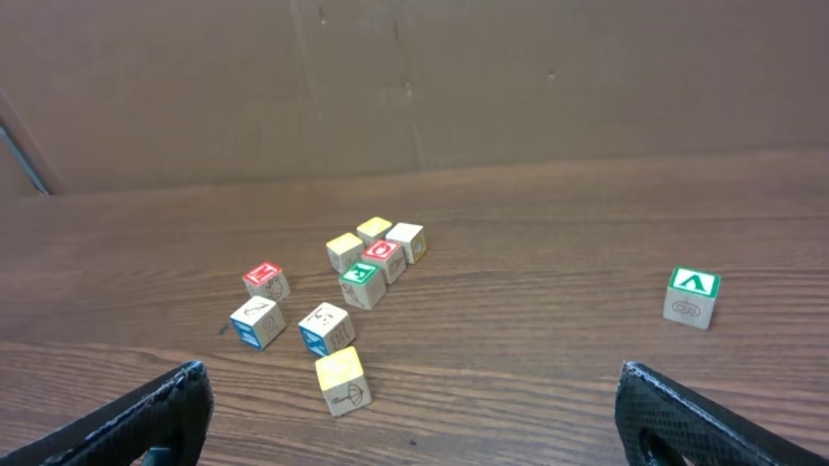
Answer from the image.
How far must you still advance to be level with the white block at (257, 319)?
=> 21.8cm
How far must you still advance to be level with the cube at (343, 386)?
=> 14.1cm
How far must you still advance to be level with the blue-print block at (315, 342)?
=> 19.6cm
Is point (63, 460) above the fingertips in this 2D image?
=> no
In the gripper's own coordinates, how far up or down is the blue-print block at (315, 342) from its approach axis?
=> down 14.9cm
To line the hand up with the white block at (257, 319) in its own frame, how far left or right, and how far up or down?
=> left 13.1cm, down 14.4cm
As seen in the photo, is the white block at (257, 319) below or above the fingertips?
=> above
